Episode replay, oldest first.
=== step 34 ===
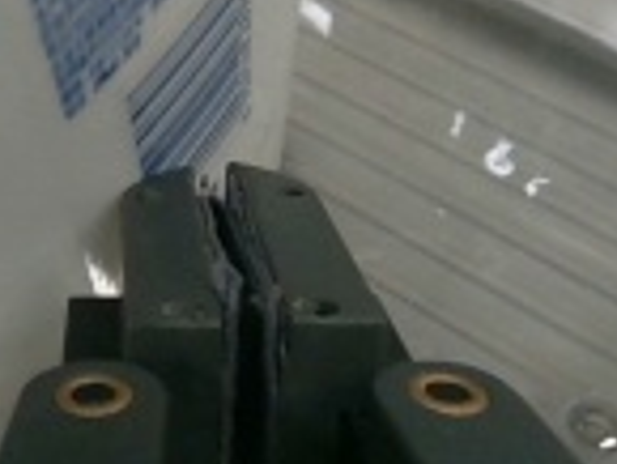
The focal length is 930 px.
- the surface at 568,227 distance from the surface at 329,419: 11 cm
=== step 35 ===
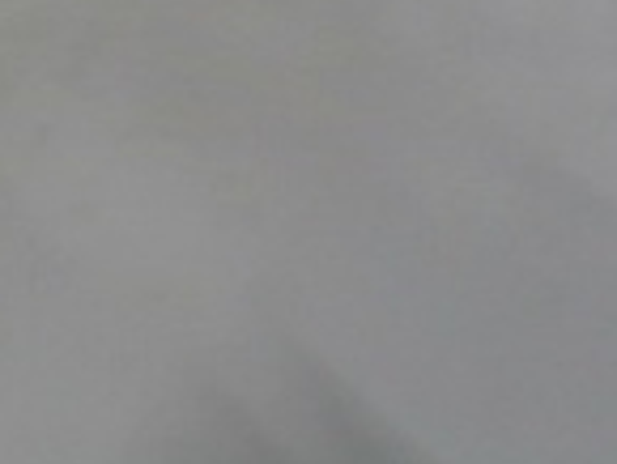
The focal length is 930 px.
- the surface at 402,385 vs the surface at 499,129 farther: The surface at 499,129
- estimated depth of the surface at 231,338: 15 cm
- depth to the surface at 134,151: 16 cm
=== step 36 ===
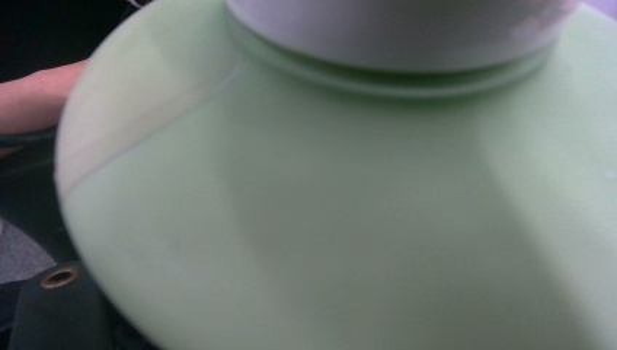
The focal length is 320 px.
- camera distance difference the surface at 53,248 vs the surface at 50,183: 10 cm
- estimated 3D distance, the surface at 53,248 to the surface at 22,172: 18 cm
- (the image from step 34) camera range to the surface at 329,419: 8 cm
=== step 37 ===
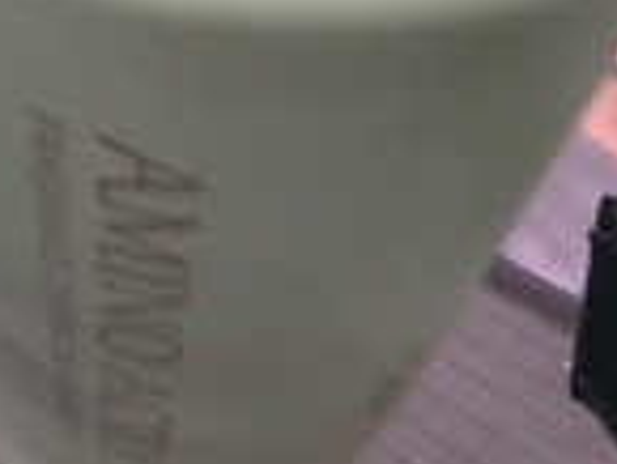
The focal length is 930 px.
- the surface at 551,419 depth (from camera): 25 cm
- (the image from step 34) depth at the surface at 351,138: 18 cm
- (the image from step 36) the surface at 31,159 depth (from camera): 29 cm
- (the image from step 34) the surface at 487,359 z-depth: 16 cm
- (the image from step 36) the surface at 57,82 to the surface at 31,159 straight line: 8 cm
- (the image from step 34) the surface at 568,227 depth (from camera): 18 cm
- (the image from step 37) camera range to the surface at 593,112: 23 cm
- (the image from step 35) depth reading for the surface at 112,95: 17 cm
